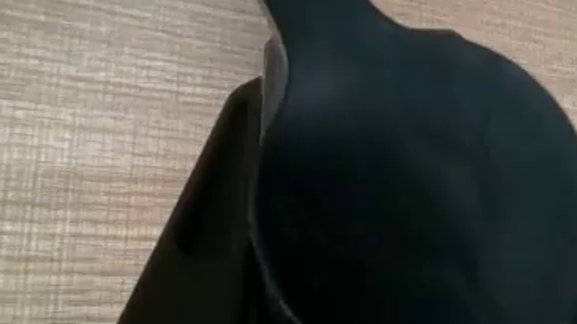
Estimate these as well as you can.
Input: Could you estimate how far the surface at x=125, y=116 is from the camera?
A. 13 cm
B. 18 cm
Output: B. 18 cm
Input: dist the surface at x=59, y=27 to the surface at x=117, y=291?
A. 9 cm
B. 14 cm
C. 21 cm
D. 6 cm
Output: A. 9 cm
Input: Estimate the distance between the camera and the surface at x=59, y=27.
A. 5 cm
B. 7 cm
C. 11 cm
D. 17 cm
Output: D. 17 cm
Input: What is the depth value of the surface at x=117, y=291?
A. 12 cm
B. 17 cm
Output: B. 17 cm
